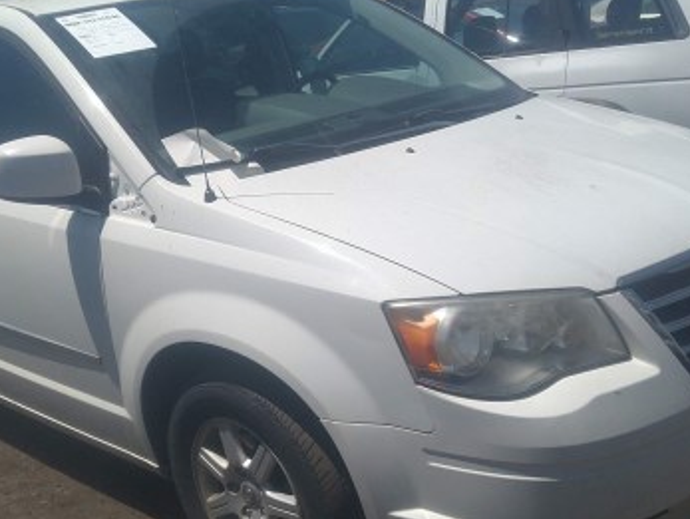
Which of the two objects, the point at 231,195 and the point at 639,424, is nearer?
the point at 639,424

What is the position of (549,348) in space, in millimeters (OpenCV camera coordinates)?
(492, 219, 2373)

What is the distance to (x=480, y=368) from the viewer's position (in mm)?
2323

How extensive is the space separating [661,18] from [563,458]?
4748mm

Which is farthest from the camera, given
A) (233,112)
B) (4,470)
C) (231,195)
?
(4,470)

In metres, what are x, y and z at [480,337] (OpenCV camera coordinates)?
(0.32, 0.19, 2.33)

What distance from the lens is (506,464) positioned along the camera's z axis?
2.27m

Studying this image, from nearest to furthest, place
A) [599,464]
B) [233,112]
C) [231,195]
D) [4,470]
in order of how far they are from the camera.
[599,464] < [231,195] < [233,112] < [4,470]

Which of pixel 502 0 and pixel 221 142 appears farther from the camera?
pixel 502 0

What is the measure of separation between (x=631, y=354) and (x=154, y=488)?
2143 millimetres

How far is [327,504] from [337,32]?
6.99ft

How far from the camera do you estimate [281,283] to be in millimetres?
2514

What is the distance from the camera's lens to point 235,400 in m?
2.66

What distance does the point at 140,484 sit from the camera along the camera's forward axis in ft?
12.6

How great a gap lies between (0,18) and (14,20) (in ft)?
0.32

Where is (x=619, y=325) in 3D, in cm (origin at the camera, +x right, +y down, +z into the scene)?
(66, 16, 240)

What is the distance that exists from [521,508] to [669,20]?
476 cm

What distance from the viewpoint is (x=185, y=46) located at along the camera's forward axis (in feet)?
11.2

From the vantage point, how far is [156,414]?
3012 millimetres

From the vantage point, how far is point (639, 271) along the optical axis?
8.16 ft

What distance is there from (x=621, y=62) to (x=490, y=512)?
481cm

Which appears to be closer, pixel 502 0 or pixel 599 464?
pixel 599 464

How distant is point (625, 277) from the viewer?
2.46 m
